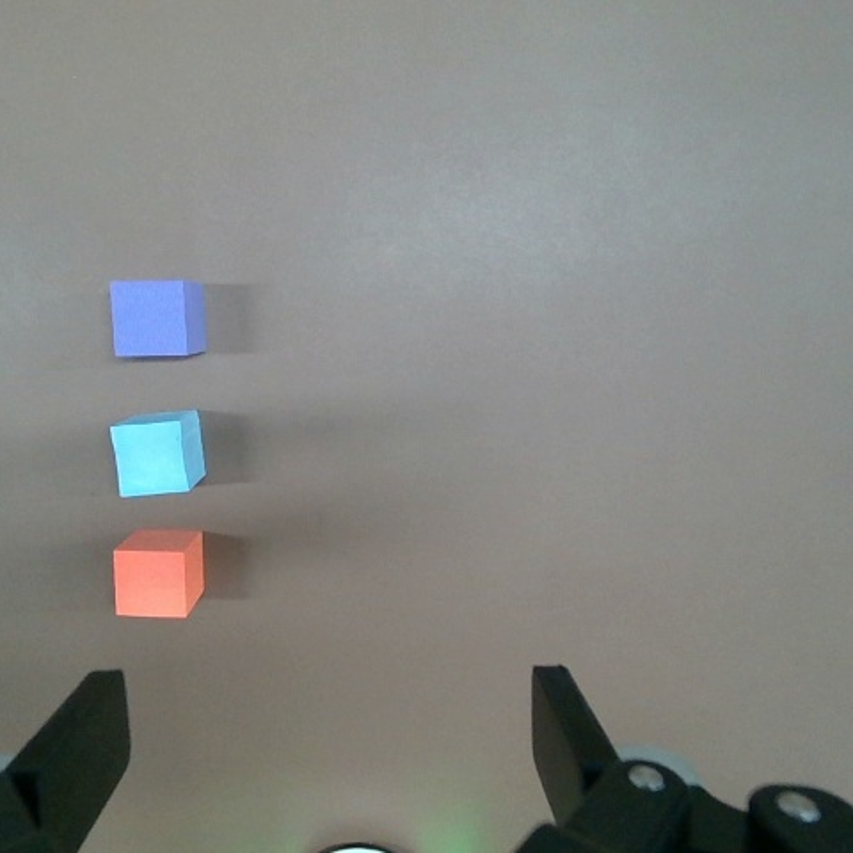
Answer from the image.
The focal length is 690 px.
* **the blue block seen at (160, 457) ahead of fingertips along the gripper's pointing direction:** 39.8 centimetres
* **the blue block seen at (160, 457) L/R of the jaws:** Left
